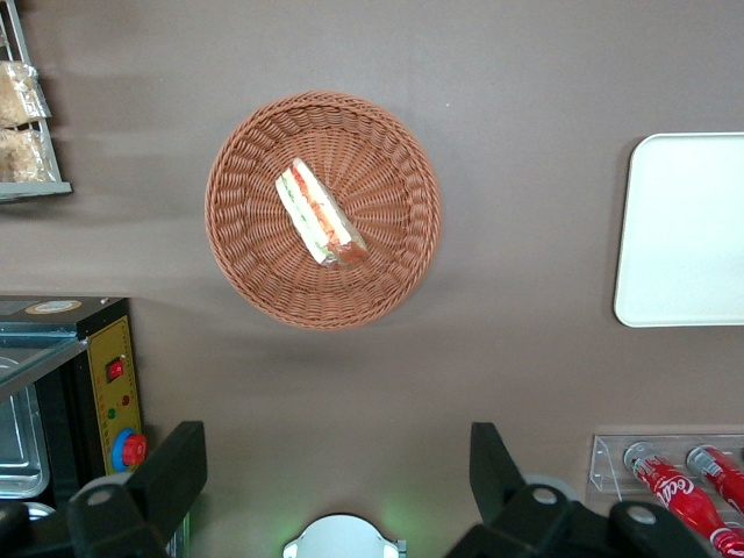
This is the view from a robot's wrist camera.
Is the breadth of the round reddish-brown wicker basket at (x=384, y=164) smaller than 0.2m?
No
How far off is the cream tray at (x=693, y=233) from whoever took this picture? Use meters. A rough figure will do. Leave out the unit.
0.62
The yellow panel at (x=109, y=384) is how far from the camera? Use meters. A rough figure will do. Leave out the unit.
0.59
